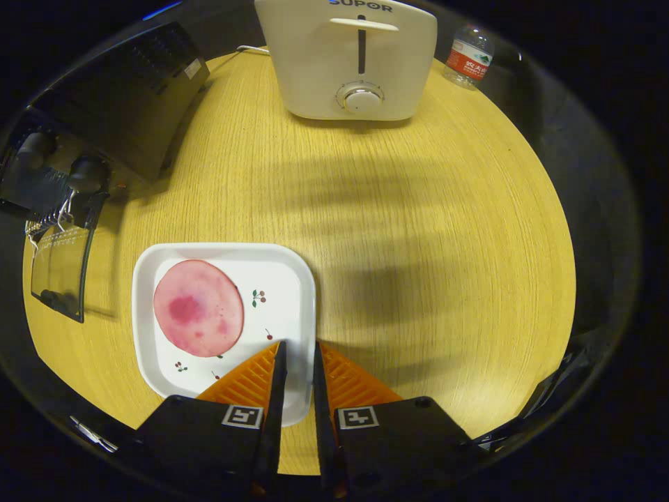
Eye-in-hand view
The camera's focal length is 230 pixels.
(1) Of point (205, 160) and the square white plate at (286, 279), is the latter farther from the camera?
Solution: No.
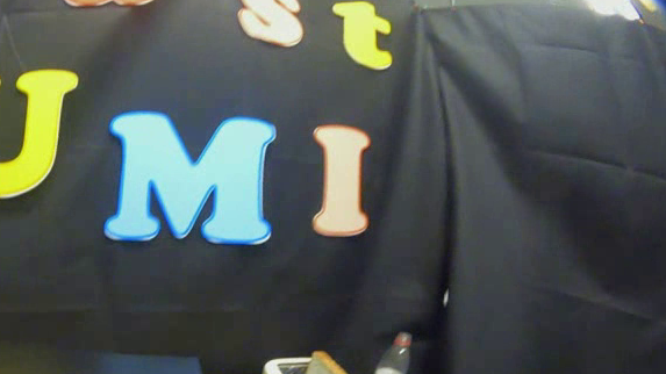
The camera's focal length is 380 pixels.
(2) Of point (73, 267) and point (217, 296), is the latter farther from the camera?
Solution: Yes.
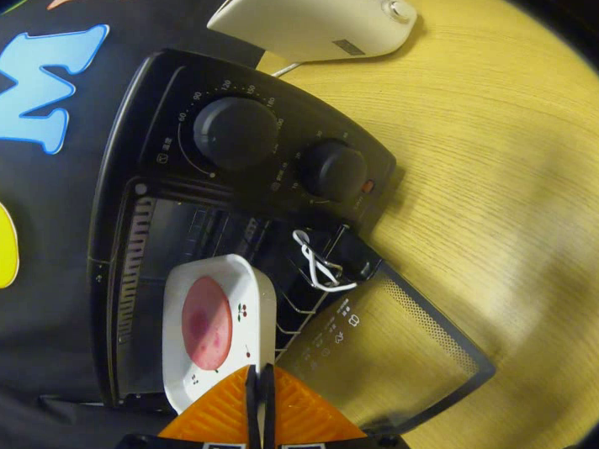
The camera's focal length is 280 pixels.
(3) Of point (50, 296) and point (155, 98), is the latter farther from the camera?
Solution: No.
